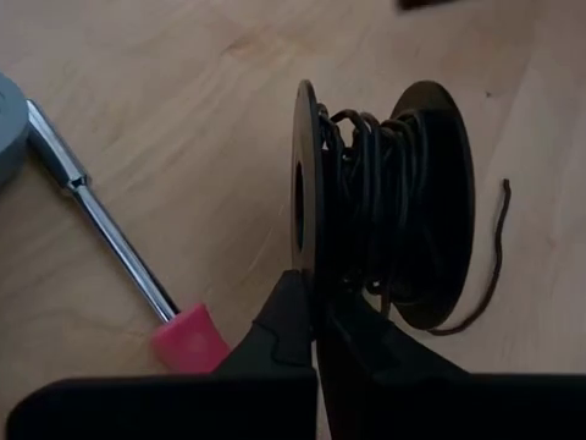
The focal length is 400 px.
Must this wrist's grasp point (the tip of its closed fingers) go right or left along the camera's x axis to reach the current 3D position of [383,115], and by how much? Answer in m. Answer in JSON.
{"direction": "right", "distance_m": 0.037}

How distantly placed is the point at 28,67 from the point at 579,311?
0.256m

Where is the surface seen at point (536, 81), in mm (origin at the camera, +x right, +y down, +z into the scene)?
(153, -87, 253)

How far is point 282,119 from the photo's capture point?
16.7 centimetres

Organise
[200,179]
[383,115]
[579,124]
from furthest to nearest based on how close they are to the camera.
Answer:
[579,124] > [383,115] > [200,179]

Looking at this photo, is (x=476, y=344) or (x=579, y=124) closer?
(x=476, y=344)

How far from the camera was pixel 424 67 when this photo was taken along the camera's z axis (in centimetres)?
21.6

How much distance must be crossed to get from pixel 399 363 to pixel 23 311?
104 millimetres

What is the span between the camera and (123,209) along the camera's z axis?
0.129 meters

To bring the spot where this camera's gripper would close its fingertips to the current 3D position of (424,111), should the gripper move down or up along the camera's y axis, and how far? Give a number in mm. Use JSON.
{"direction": "up", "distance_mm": 48}

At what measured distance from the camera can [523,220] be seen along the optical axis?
7.88 inches

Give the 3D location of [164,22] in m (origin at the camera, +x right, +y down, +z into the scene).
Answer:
(-0.054, -0.082, 0.163)

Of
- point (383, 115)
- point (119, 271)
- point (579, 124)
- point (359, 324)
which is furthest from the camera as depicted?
point (579, 124)

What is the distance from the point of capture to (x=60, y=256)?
4.60 inches

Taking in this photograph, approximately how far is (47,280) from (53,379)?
28 millimetres

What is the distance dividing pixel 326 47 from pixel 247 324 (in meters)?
0.138

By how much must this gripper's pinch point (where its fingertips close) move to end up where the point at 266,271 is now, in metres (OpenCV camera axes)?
(-0.016, -0.002, 0.030)

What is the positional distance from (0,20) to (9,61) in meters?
0.018

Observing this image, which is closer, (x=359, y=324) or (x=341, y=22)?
(x=359, y=324)

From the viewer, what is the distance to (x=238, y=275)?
13.6 cm

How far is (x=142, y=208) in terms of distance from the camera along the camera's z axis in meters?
0.132

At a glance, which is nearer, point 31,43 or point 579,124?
point 31,43

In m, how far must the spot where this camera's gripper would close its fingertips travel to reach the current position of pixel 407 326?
0.060

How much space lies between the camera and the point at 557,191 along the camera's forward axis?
219 millimetres

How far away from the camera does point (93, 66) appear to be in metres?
0.144

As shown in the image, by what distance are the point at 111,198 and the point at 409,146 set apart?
0.310 feet

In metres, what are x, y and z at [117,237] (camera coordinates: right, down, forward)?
(-0.055, 0.006, 0.121)
